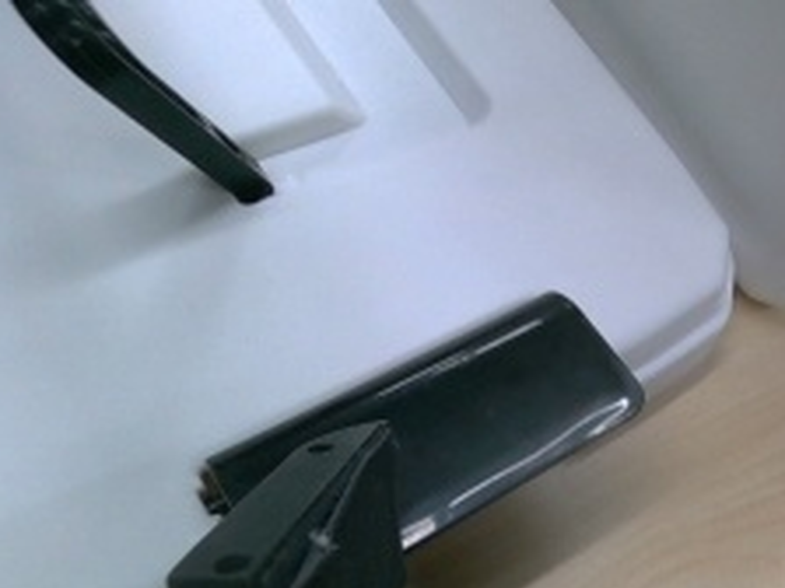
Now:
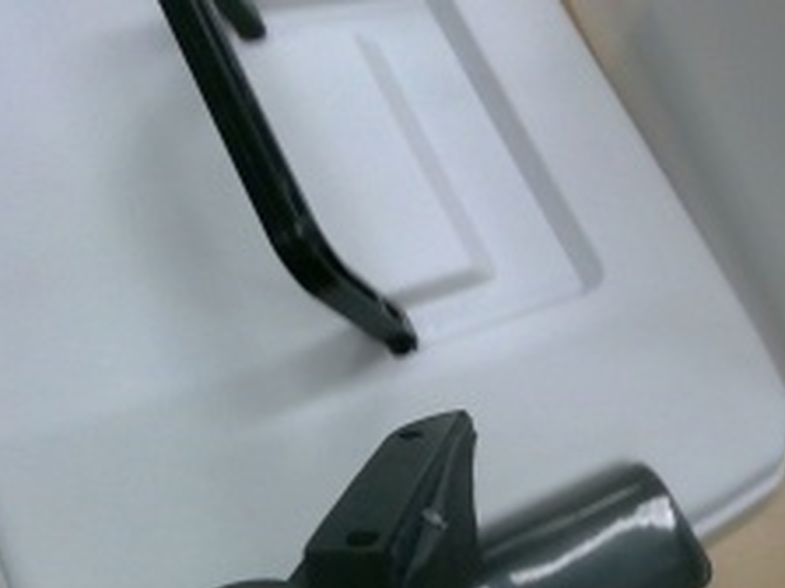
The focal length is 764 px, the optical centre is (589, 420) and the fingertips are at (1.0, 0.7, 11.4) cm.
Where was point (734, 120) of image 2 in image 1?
out of view
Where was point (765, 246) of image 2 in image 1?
[675, 59]
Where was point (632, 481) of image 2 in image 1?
[542, 311]
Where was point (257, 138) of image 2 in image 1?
out of view
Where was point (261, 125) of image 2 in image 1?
out of view
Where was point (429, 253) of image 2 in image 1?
[280, 95]
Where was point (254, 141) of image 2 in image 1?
out of view
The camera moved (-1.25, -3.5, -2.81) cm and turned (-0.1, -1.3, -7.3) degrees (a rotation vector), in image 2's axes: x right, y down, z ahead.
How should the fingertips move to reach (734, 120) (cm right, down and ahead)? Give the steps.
Same point in image 1: out of view, so can't triangulate
Estimated depth ≈ 20.1 cm
Right of the camera = (x - centre x) · depth / focal length = (734 - 589) · 20.1 / 764 = 3.8 cm
Down from the camera = (y - centre y) · depth / focal length = (120 - 420) · 20.1 / 764 = -7.9 cm
Offset = (right, down, depth) - fingertips = (3.8, -7.9, 20.1) - (1.0, 0.7, 11.4) = (2.8, -8.6, 8.7) cm
Between the fingers? no
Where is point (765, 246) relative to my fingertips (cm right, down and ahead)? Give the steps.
Same point in image 1: (675, 59)
Lens distortion: small
Without the rotation = (675, 59) rotated by (0.1, 1.3, 7.3) degrees = (738, 71)
Parallax in y = 71 - 246 = -175 px
Pixels from centre = 71 - 420 = -349 px
Depth = (focal length · move down - pixels from centre · move ahead) / parallax = (764 · (-3.5) - (-349) · (-2.81)) / (-175) = (-2674 - 980.69) / (-175) = -3654.69 / (-175) = 20.9 cm
Right of the camera = (x - centre x) · depth / focal length = (765 - 589) · 20.9 / 764 = 4.8 cm
Down from the camera = (y - centre y) · depth / focal length = (246 - 420) · 20.9 / 764 = -4.8 cm
Offset = (right, down, depth) - fingertips = (4.8, -4.8, 20.9) - (1.0, 0.7, 11.4) = (3.8, -5.5, 9.5) cm
Between the fingers? no
